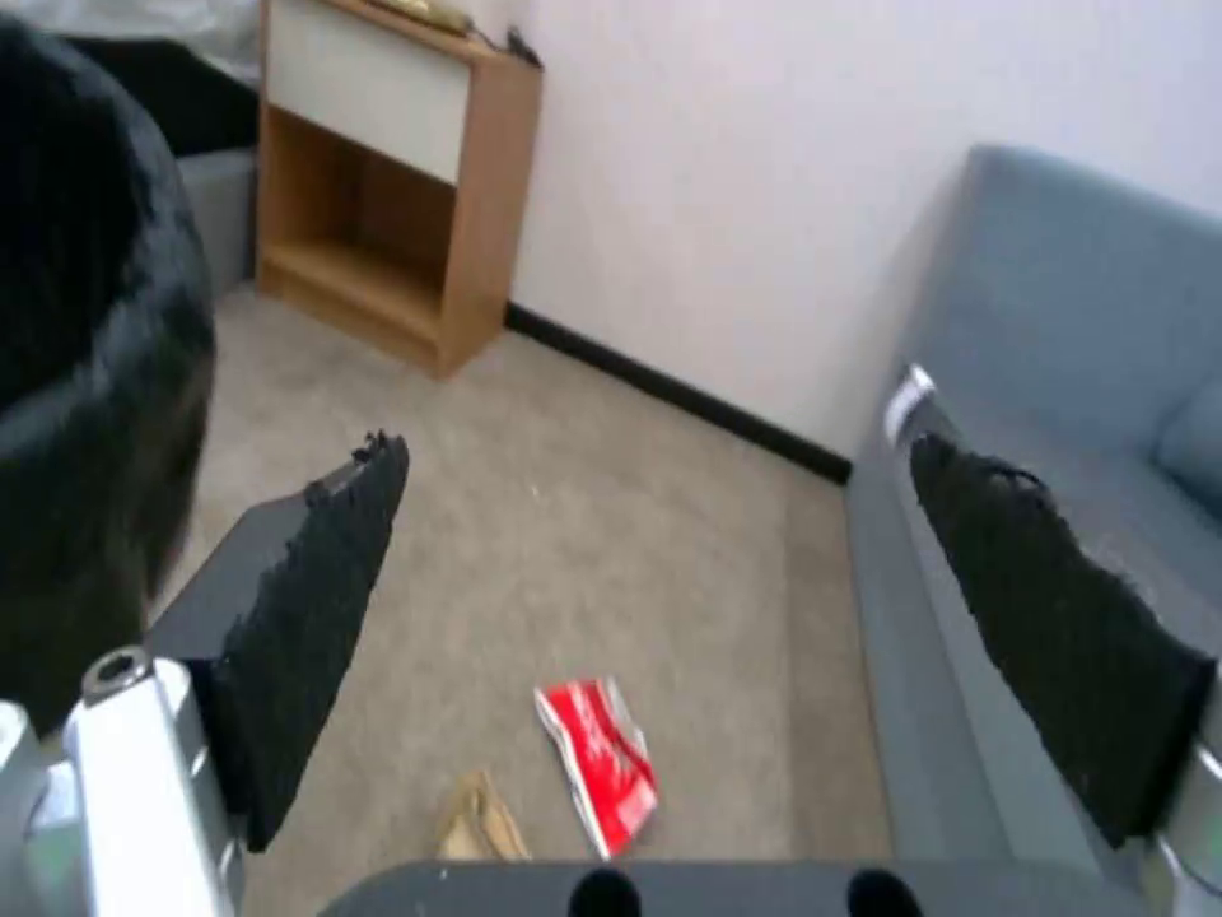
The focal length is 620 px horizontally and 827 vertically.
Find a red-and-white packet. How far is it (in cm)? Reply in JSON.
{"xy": [600, 759], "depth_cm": 64.5}
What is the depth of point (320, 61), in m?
1.033
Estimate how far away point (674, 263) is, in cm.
133.6
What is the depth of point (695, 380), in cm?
139.9
